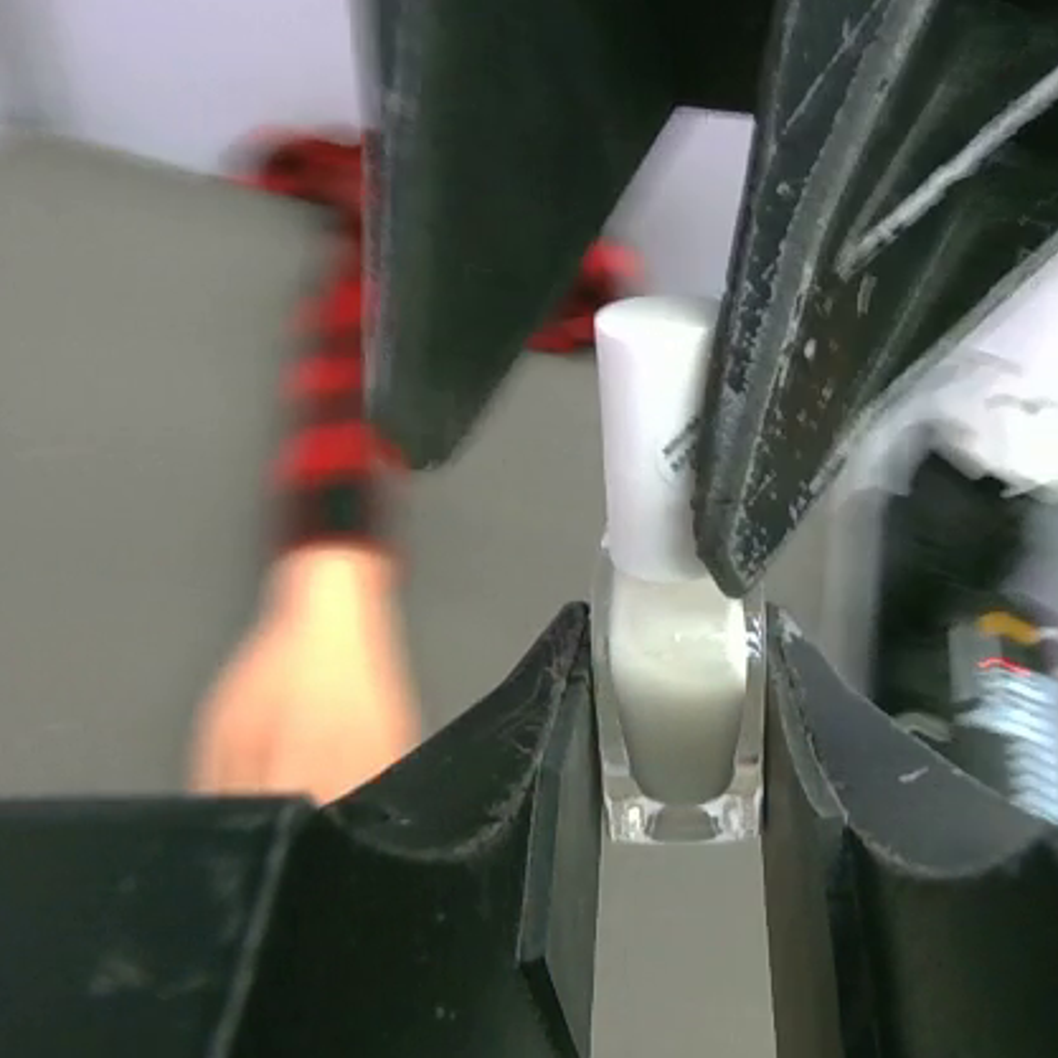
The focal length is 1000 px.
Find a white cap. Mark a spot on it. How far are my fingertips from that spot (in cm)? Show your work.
Where the fingertips would meet: pixel (684, 629), depth ≈ 14.9 cm
White cap: pixel (650, 336), depth ≈ 10.2 cm
Forward = object depth − fingertip depth = 10.2 − 14.9 = -4.7 cm
Right of the fingertips ≈ -0.4 cm
Down from the fingertips ≈ -3.6 cm
Total distance = √(forward² + right² + down²) = √((-4.7)² + (-0.4)² + (-3.6)²) = 5.9 cm
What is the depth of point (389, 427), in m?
0.133
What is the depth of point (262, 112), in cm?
83.6
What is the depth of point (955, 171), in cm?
11.4
